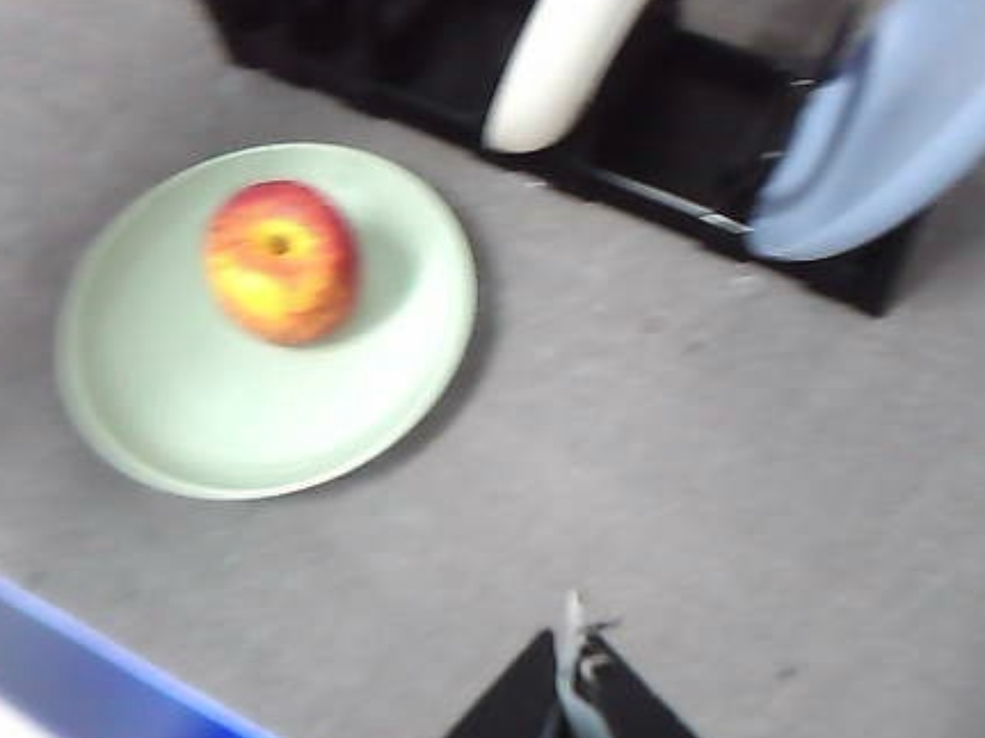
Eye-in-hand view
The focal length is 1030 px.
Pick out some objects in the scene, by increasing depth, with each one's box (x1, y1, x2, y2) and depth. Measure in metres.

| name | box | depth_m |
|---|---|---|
| red yellow apple | [203, 181, 359, 345] | 0.461 |
| light green plate | [57, 144, 475, 498] | 0.507 |

